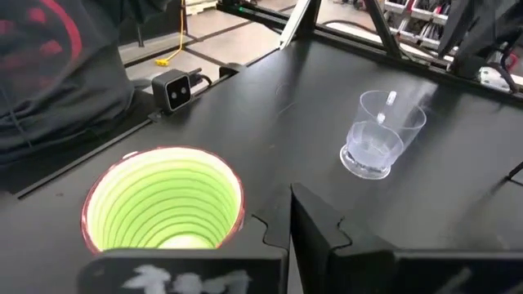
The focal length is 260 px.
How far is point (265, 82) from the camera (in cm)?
47.7
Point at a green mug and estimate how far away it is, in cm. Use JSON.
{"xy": [164, 202], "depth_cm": 18.8}
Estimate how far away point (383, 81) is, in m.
0.524
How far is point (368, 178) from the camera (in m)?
0.327
